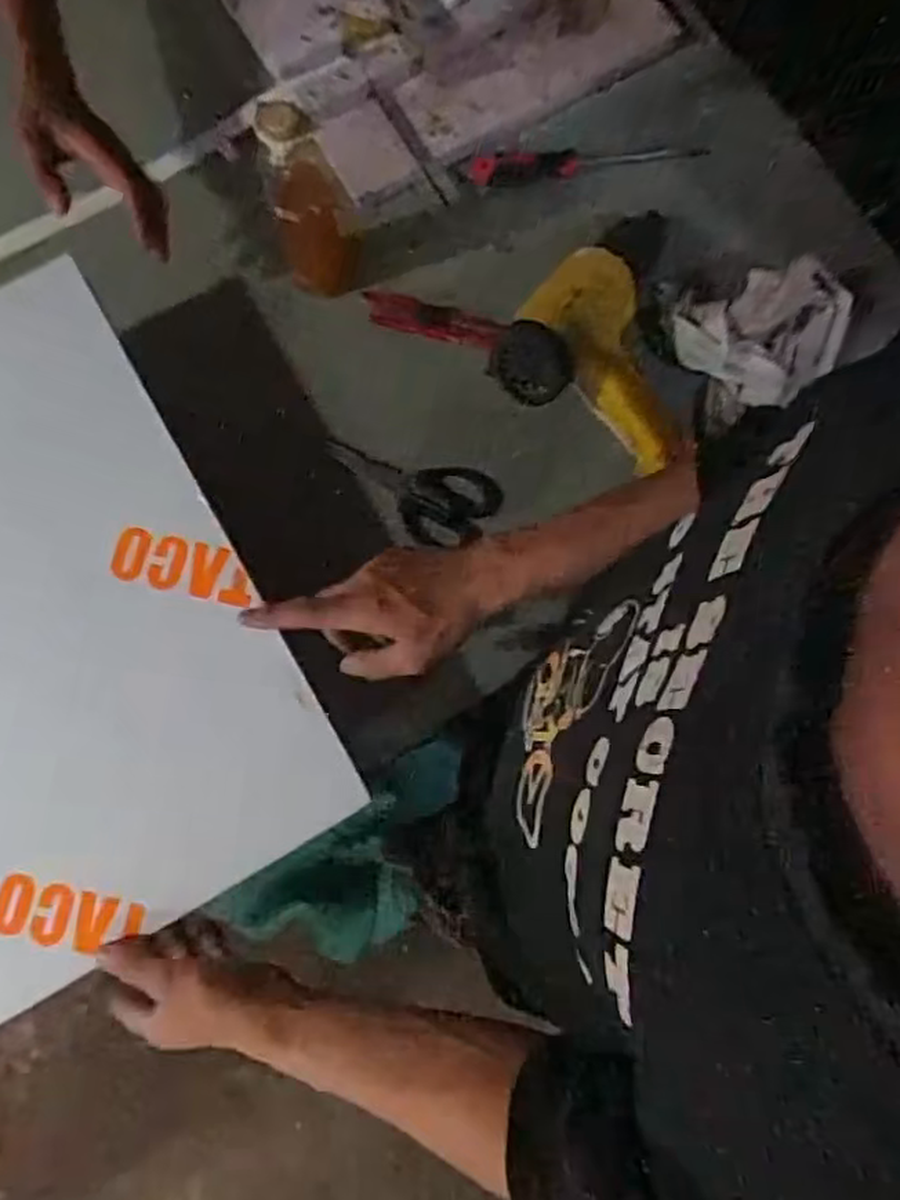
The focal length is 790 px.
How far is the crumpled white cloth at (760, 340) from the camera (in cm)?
70.3
